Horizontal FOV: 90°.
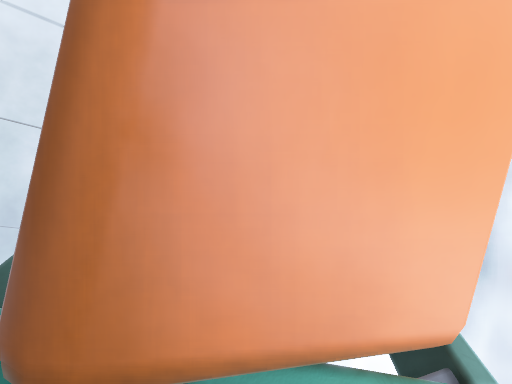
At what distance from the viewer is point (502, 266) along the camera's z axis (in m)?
0.447

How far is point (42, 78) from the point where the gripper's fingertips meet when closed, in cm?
91.2

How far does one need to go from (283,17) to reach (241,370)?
0.041m

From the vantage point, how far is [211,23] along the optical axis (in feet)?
0.079

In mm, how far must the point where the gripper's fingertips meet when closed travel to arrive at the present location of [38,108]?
899

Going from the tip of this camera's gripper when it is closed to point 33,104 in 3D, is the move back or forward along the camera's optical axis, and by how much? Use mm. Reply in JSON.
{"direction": "forward", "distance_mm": 590}

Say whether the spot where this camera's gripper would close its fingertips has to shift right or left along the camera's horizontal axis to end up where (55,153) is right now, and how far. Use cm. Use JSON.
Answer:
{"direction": "left", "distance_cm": 1.6}

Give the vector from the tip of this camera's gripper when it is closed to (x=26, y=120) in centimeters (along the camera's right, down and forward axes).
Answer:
(-65.4, -20.9, 58.8)

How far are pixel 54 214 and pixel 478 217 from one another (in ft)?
0.224

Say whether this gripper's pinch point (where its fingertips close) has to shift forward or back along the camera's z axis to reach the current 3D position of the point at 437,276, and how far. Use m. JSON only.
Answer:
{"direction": "back", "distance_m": 0.099}

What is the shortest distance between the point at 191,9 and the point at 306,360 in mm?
45

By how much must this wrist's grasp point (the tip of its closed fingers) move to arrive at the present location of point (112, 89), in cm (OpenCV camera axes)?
(-1.1, -1.4, -12.4)

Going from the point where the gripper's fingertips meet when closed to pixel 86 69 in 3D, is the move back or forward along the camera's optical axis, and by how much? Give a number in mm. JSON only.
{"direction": "back", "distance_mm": 125}

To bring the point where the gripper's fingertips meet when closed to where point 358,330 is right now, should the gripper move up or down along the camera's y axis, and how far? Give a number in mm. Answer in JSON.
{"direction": "down", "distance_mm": 16}

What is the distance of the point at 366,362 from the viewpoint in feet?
1.224

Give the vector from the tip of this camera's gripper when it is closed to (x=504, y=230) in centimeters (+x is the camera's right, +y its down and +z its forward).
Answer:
(43.9, 6.3, 30.8)

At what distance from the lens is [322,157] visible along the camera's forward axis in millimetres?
32

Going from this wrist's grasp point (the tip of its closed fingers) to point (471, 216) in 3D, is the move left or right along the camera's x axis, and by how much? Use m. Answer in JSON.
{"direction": "right", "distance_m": 0.043}

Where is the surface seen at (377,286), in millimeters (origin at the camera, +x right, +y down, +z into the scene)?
(19, 15, 40)

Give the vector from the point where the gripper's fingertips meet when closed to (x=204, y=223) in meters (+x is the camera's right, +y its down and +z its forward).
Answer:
(-0.004, -0.002, -0.120)
